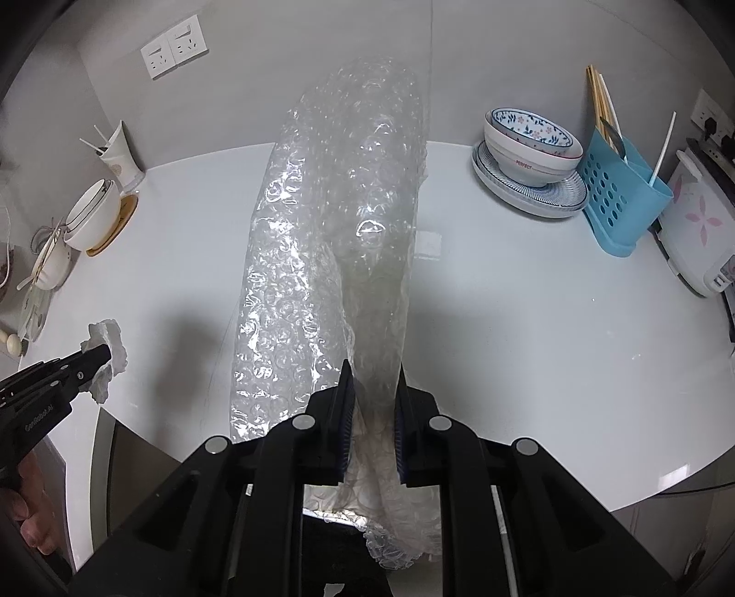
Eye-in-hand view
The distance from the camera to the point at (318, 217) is 14.1 cm.
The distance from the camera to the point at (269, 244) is 14.4 cm.
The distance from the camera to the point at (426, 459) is 6.5 cm.
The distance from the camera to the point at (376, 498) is 11.2 cm.
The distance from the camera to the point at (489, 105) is 34.7 cm.
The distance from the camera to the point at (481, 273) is 29.7 cm.
